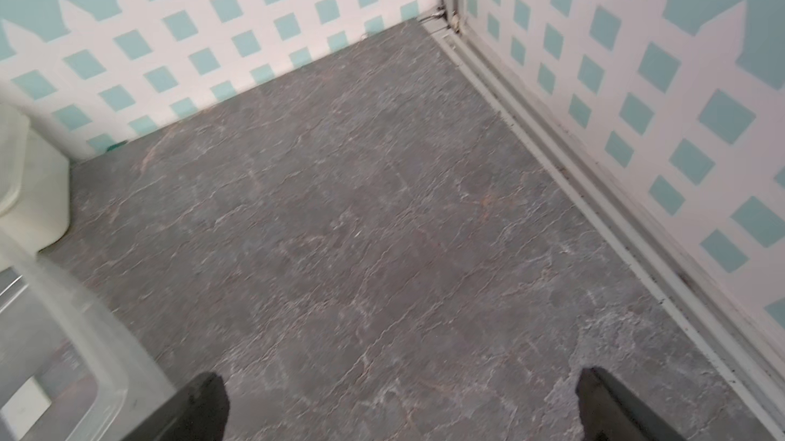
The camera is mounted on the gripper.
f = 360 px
Operator: Side of the white sticker with respect to the end effector: left or right?
Robot: left
Operator: Would a 3 inches advance of the TCP along its approach vector fall short of the white sticker?
Robot: yes
Operator: To aim at the white sticker, must I shift up or down in what my camera sees?
Robot: down
